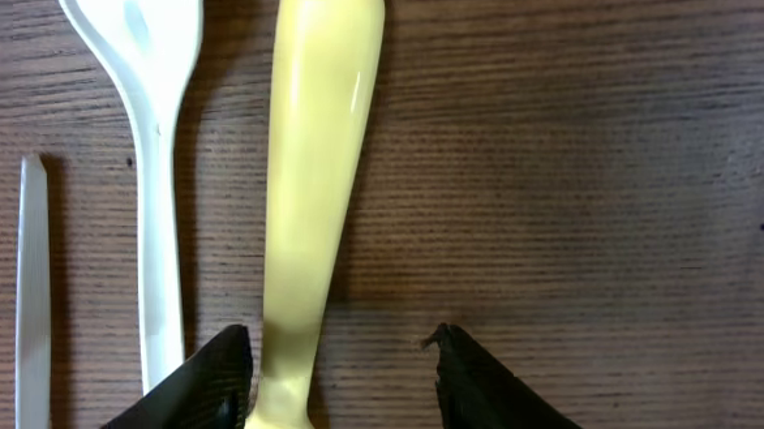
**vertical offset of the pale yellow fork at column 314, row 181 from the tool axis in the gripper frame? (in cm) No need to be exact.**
3 cm up.

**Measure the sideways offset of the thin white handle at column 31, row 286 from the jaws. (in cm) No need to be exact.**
8 cm to the left.

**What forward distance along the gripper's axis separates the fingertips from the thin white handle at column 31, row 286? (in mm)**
Approximately 16 mm.

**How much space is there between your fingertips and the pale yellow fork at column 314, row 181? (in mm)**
Approximately 37 mm.

